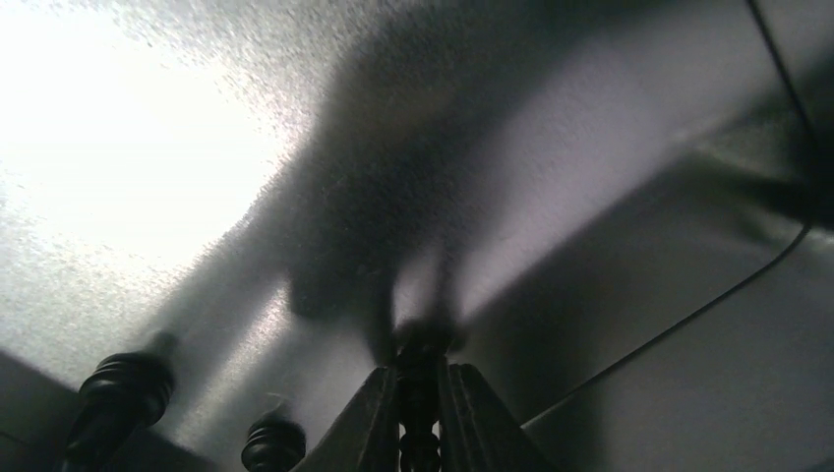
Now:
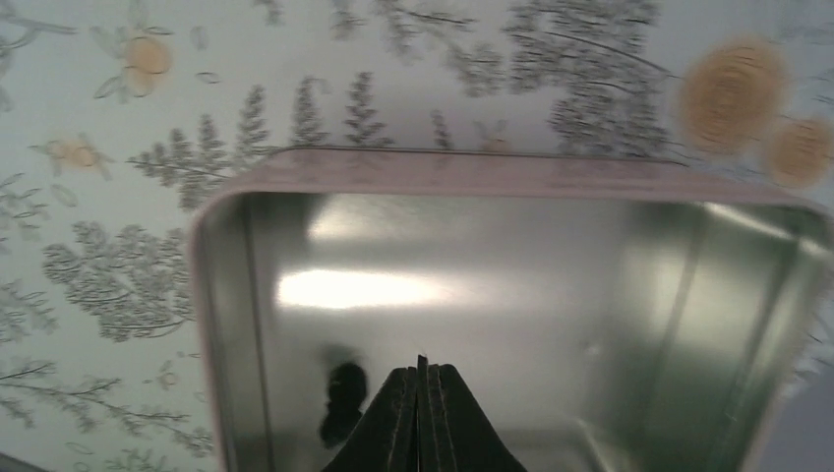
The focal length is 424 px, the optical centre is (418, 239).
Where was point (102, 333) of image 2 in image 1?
out of view
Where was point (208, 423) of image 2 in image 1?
out of view
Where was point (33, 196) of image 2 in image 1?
out of view
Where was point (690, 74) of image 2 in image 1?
out of view
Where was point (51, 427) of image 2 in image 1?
out of view
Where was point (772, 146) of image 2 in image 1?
out of view
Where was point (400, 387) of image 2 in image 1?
on the gripper
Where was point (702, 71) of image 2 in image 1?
out of view
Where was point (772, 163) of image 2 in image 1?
out of view
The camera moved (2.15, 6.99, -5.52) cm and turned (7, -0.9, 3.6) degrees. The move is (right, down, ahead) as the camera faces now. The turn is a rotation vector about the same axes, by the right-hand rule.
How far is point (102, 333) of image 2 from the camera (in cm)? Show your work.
In image 1: out of view, so can't triangulate
Estimated depth ≈ 17.2 cm
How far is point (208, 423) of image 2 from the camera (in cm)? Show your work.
In image 1: out of view, so can't triangulate
Estimated depth ≈ 19.2 cm
